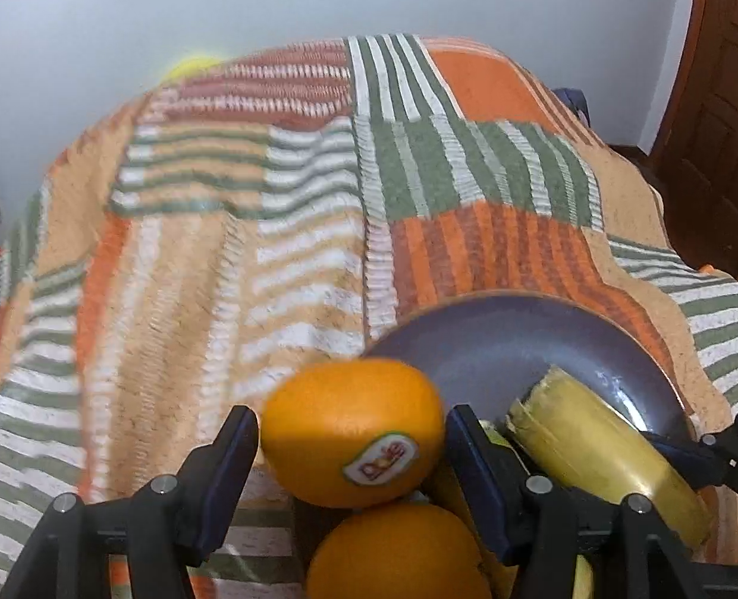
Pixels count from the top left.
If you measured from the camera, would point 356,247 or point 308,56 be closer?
Comparing point 356,247 with point 308,56, the nearer to the camera is point 356,247.
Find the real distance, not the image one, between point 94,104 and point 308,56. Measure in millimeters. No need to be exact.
The distance of point 94,104 from point 308,56 is about 900 mm.
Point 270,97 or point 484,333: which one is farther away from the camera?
Of point 270,97 and point 484,333, the one with the larger depth is point 270,97.
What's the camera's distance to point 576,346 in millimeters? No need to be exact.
Point 576,346 lies at roughly 159 mm from the camera.
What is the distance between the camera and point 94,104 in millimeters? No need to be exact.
Relative to the camera, point 94,104 sits at a depth of 743 mm.
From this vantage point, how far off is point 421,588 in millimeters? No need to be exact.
From the viewpoint of this photo, point 421,588 is 72 mm away.
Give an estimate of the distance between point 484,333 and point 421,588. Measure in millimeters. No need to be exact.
The estimated distance from point 421,588 to point 484,333 is 120 mm.
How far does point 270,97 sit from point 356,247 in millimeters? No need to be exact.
In the real scene, point 356,247 and point 270,97 are separated by 202 mm, point to point.
